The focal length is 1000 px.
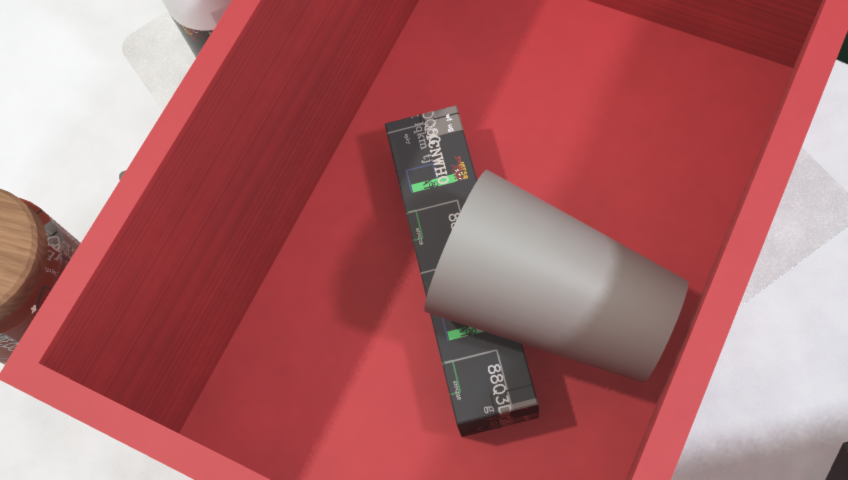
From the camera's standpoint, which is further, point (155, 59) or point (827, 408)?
point (155, 59)

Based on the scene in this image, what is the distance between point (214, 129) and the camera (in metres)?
0.473

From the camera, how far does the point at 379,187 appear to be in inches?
24.02

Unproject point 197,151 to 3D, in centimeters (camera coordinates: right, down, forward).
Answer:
(-10.5, -4.1, 46.6)

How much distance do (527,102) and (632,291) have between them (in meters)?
0.188

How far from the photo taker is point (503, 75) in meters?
0.629

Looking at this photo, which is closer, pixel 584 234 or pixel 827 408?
pixel 584 234

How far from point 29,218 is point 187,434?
15.8 centimetres

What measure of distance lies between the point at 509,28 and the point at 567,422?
254 mm

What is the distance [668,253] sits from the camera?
22.62 inches

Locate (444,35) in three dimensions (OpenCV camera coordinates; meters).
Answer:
(0.013, -0.131, 0.645)

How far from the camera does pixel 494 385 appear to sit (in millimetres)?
521

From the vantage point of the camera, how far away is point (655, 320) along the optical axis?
0.469 m

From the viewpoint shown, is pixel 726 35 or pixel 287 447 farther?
pixel 726 35

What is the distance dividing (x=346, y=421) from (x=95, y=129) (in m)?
0.260

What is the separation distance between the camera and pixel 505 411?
516 millimetres

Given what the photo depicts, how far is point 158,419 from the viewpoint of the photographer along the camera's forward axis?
1.759ft
